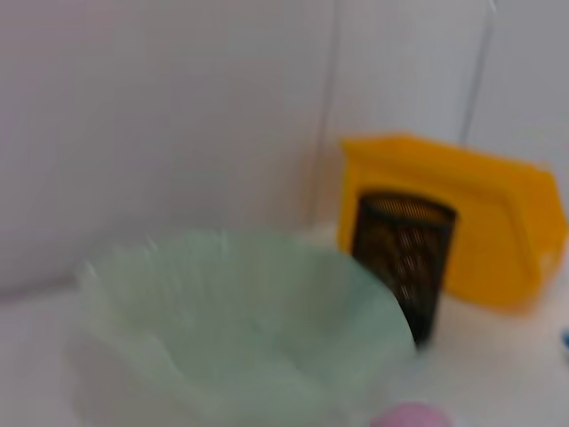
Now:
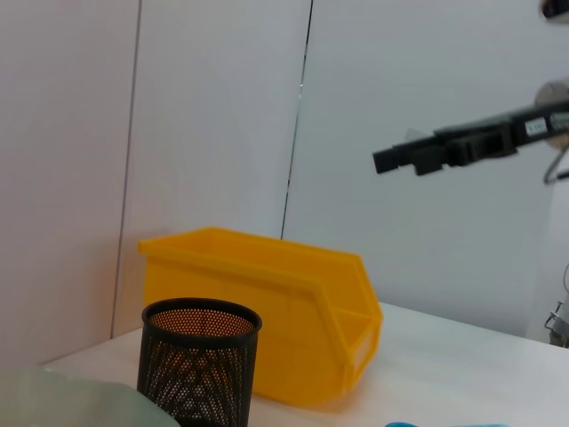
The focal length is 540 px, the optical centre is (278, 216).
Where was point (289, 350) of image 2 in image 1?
[475, 249]
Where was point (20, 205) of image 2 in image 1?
[253, 103]
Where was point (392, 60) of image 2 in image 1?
out of view
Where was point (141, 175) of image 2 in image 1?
[345, 83]
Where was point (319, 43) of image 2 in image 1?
out of view
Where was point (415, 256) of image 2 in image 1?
out of view
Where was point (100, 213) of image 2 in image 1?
[309, 116]
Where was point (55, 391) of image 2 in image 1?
[283, 251]
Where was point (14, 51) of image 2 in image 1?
out of view
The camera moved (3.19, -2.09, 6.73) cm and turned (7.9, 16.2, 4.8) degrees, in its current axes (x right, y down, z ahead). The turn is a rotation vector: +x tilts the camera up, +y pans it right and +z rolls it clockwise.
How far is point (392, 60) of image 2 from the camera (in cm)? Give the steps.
Match in image 1: out of view, so can't triangulate
Estimated depth: about 85.1 cm
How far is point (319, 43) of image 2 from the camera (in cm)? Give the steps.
Match in image 1: out of view, so can't triangulate
Estimated depth: about 90.0 cm
